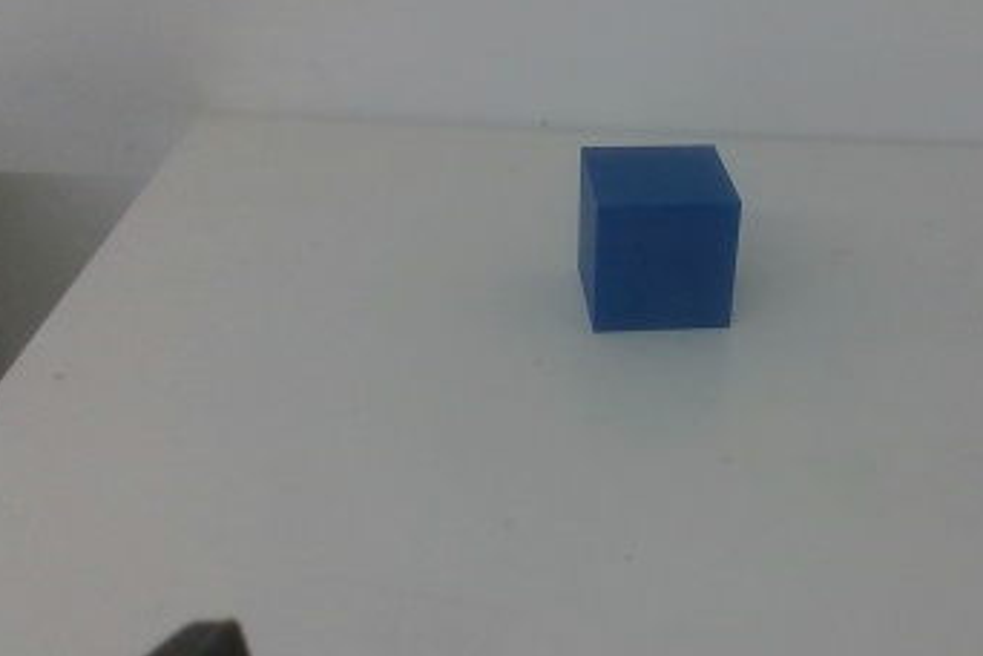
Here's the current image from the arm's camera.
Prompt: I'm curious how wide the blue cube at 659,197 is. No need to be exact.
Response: Looks like 5 cm.

